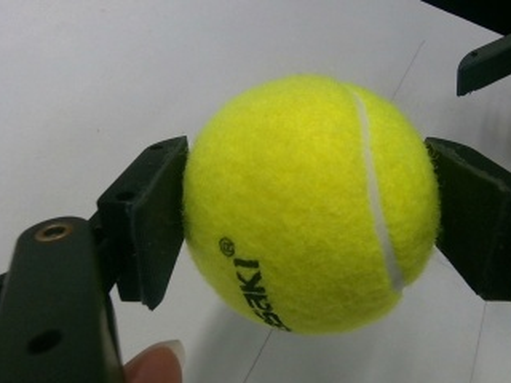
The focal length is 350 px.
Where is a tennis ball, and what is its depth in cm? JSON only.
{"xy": [312, 211], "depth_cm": 7.3}
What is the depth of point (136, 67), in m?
0.222
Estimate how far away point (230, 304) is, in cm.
9.1
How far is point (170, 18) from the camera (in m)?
0.253
